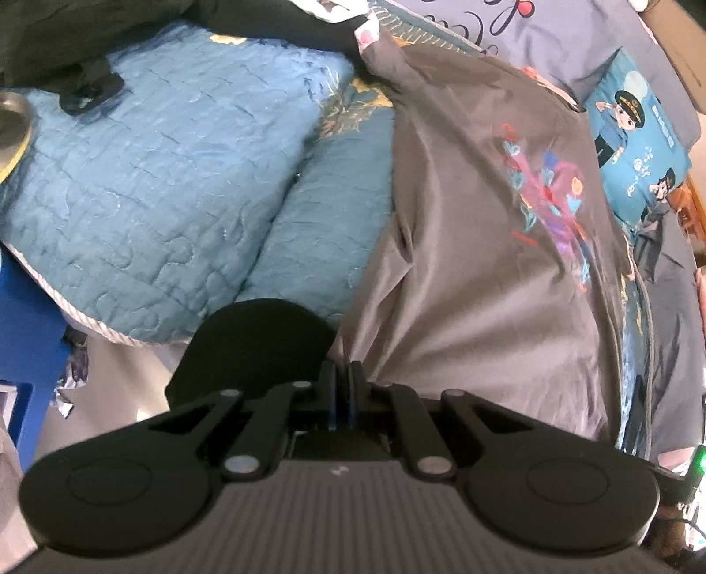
the spot at pixel (597, 323) depth estimate (m): 0.37
sensor-to-spot at pixel (206, 149) distance (m): 0.25
the spot at pixel (506, 220) z distance from camera (m): 0.33
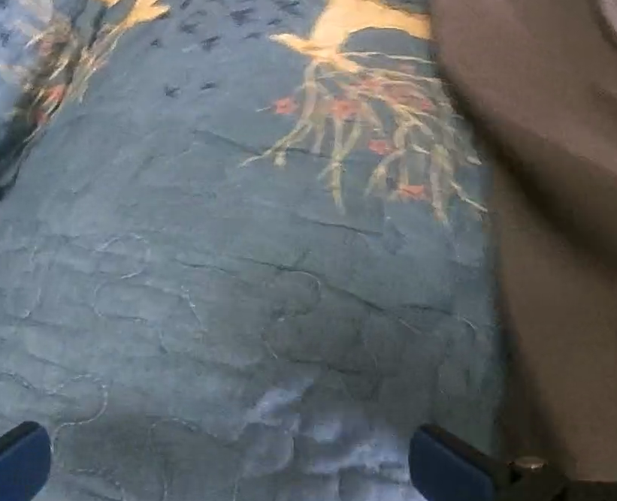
the spot at pixel (313, 165) depth estimate (m): 0.26
sensor-to-spot at pixel (91, 246) distance (m): 0.23
the spot at pixel (483, 28) z distance from camera (m): 0.30
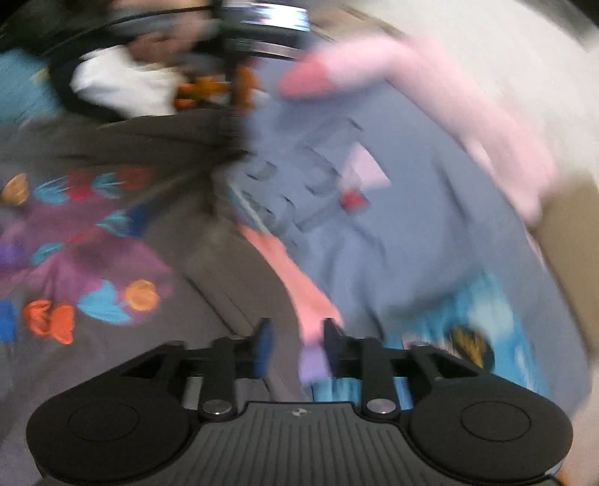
the spot at pixel (441, 181) depth estimate (m): 0.47
sensor-to-spot at pixel (510, 281) distance (m): 0.40
the spot at pixel (353, 196) z distance from camera (m): 0.52
